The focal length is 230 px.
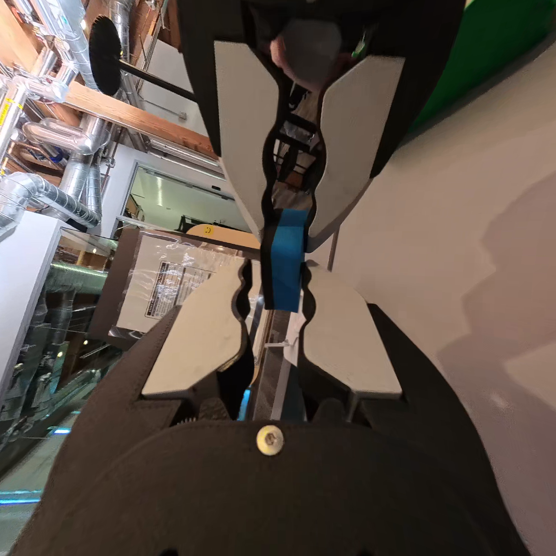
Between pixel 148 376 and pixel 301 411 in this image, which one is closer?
pixel 148 376

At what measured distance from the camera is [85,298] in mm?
4371

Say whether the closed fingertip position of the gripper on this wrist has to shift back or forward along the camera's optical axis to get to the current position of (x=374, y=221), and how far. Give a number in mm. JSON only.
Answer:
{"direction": "forward", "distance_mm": 308}

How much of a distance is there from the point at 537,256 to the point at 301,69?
26.6 cm

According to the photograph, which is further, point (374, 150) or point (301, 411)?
point (301, 411)

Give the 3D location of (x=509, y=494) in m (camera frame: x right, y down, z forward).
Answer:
(0.194, 0.181, 0.195)

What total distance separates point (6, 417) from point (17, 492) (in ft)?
3.831

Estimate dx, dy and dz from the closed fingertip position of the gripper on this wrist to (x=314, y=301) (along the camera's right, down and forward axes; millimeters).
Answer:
(16, 18, -48)

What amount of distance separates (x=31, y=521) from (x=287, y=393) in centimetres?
62.3

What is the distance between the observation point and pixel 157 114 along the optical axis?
4.529 metres

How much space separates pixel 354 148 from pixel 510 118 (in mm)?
315

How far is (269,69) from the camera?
0.089 meters

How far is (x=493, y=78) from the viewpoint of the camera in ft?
0.981

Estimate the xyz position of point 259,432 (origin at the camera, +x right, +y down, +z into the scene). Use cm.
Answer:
(-0.4, 3.4, 5.1)

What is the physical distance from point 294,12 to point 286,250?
8.5cm

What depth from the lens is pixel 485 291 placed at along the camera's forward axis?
24.9cm

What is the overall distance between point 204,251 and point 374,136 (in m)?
0.476

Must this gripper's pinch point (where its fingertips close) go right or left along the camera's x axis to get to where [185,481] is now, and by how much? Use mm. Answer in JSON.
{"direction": "left", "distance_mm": 16}

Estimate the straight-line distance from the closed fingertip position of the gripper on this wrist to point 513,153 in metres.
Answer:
0.311

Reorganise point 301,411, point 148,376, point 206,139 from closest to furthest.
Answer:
point 148,376 < point 301,411 < point 206,139

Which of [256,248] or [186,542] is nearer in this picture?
[186,542]

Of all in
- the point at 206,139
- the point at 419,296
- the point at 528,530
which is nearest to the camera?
the point at 528,530

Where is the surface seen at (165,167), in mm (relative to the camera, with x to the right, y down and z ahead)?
(-1869, -1831, 3866)

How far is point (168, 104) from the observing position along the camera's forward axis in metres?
4.539

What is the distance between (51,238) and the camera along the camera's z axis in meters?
2.239

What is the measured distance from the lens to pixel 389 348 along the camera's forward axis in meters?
0.076

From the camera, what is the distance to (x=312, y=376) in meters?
0.070
